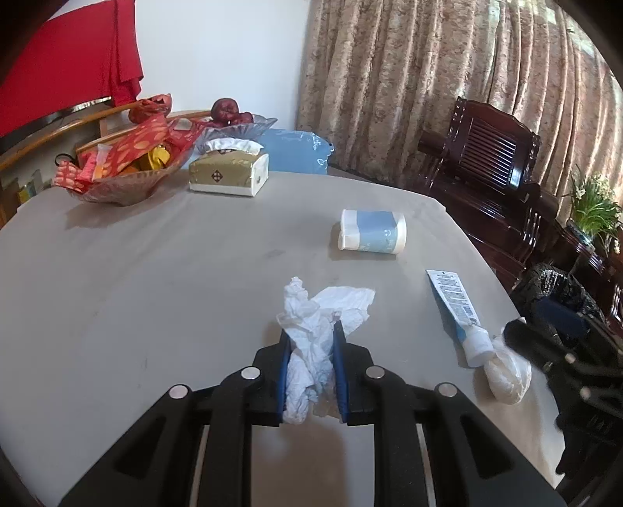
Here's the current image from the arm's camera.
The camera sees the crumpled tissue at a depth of 10.6 centimetres.
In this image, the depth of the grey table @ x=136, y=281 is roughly 19.6 centimetres.
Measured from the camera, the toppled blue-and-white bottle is 24.5 centimetres away.
